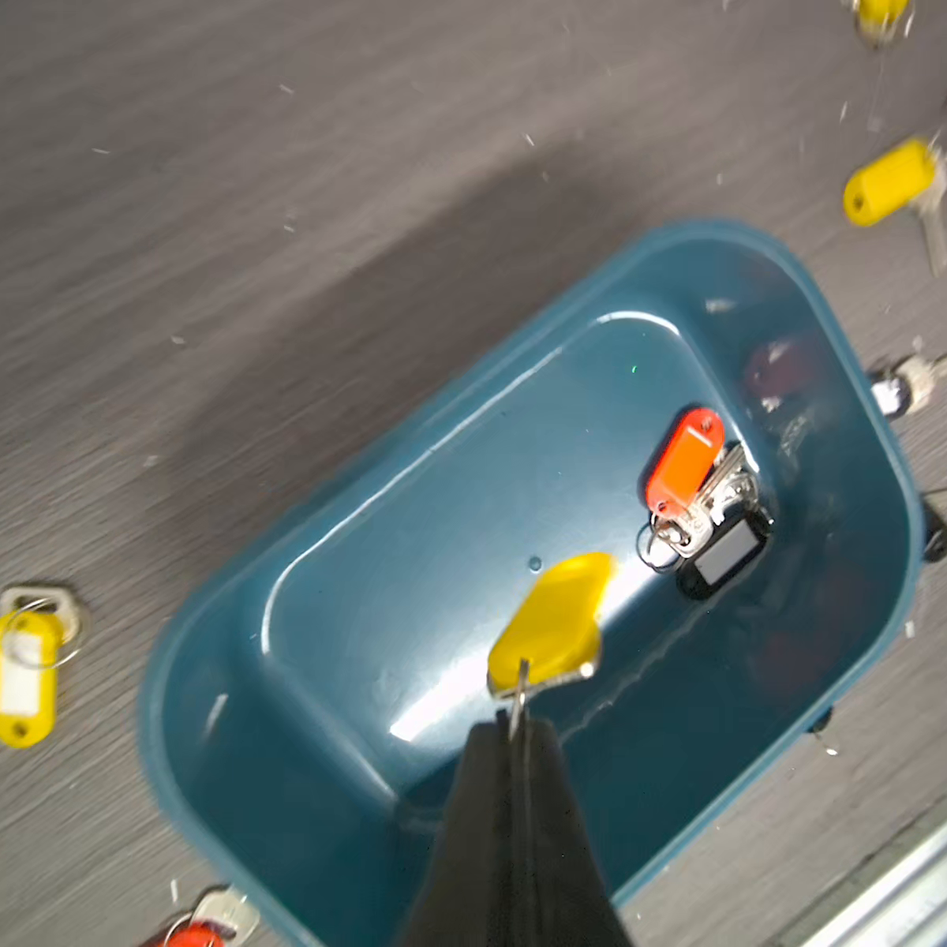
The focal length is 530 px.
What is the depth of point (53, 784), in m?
0.198
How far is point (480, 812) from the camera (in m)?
0.070
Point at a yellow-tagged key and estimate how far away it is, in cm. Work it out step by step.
Position in the image: (25, 636)
Opposite edges: (13, 746), (29, 611)
Span in the image = sqrt((29 - 13)**2 + (746 - 611)**2) = 136 px
Physical span ~ 4.9 cm
Distance = focal length * physical span / span in the image = 530 * 4.9 / 136 = 19.1 cm
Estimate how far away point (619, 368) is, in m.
0.223
